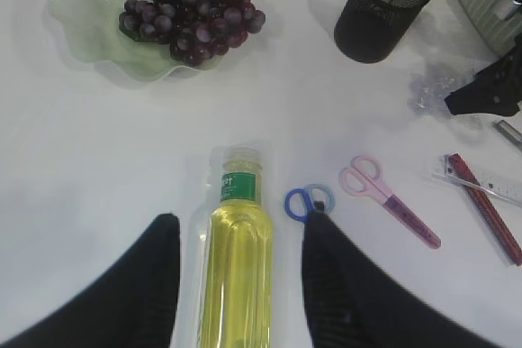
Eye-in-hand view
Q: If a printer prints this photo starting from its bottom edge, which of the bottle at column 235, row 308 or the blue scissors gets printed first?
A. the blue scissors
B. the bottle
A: B.
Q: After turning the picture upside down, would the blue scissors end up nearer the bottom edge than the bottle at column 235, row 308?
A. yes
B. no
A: A.
